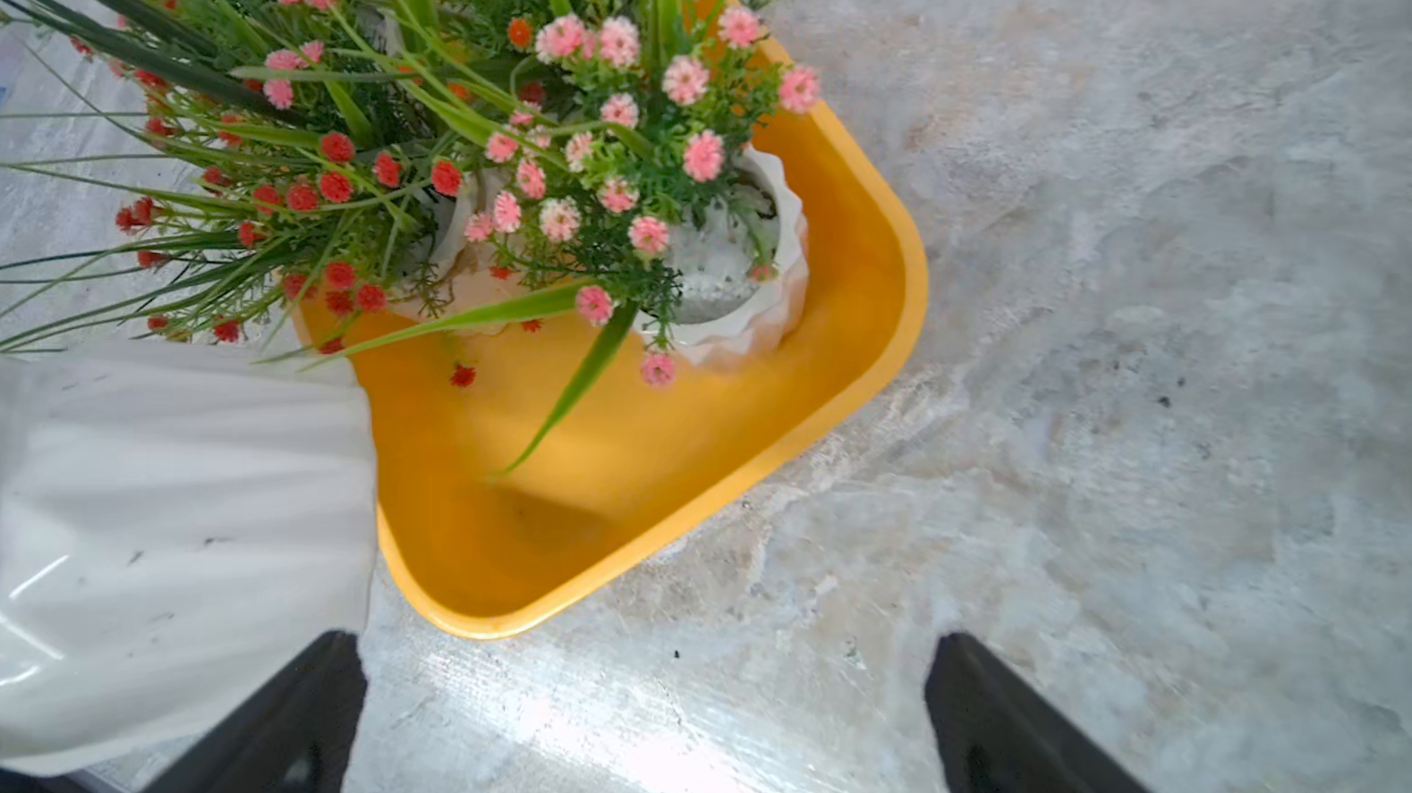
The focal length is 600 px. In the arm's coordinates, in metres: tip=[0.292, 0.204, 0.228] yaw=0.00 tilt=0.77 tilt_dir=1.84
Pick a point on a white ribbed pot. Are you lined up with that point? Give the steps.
White ribbed pot: at (717, 341)
Where the gripper would land if it went straight down: (766, 555)
Offset right in the image: about -0.009 m
Offset up in the image: about 0.080 m
Image right, in the arm's axes = (cos(yaw), sin(yaw)) = (cos(0.00), sin(0.00)) = (1.000, 0.000)
Image up, in the arm's axes = (-sin(yaw), cos(yaw)) = (0.000, 1.000)
Move = offset right * image right + offset up * image up = -0.009 * (1.000, 0.000) + 0.080 * (0.000, 1.000) = (-0.009, 0.080) m
New position = tip + move = (0.292, 0.204) + (-0.009, 0.080) = (0.283, 0.284) m
Distance to move = sqrt((-0.009)^2 + 0.080^2) = 0.081 m
Lined up (within 0.02 m)? 0.081 >= 0.02, so no
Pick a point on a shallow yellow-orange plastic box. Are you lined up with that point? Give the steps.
Shallow yellow-orange plastic box: at (502, 551)
Where the gripper would land if it went straight down: (766, 555)
Offset right in the image: about -0.135 m
Offset up in the image: about -0.001 m
Image right, in the arm's axes = (cos(yaw), sin(yaw)) = (cos(0.00), sin(0.00)) = (1.000, 0.000)
Image up, in the arm's axes = (-sin(yaw), cos(yaw)) = (0.000, 1.000)
Move = offset right * image right + offset up * image up = -0.135 * (1.000, 0.000) + (-0.001) * (0.000, 1.000) = (-0.135, -0.001) m
New position = tip + move = (0.292, 0.204) + (-0.135, -0.001) = (0.157, 0.203) m
Distance to move = sqrt((-0.135)^2 + (-0.001)^2) = 0.135 m
Lined up (within 0.02 m)? 0.135 >= 0.02, so no
